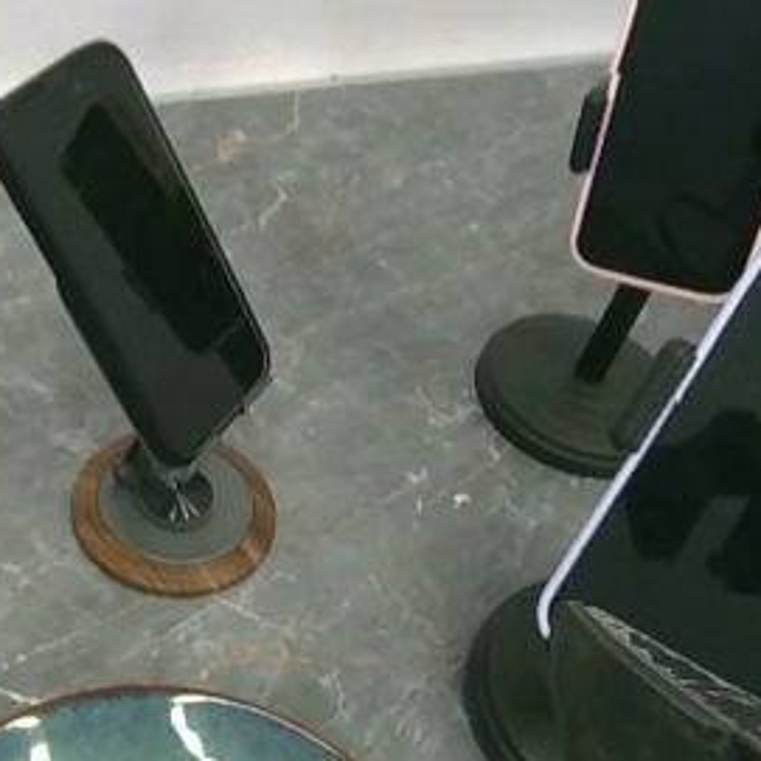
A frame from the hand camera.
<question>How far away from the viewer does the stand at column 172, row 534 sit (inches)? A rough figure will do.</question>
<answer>Maybe 19 in.</answer>
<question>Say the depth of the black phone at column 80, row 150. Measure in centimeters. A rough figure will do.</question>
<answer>That's 39 cm.</answer>
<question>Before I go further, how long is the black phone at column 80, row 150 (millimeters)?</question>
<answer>It's 148 mm long.</answer>
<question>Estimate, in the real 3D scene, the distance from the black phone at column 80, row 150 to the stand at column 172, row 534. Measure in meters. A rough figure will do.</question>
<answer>Approximately 0.17 m.</answer>
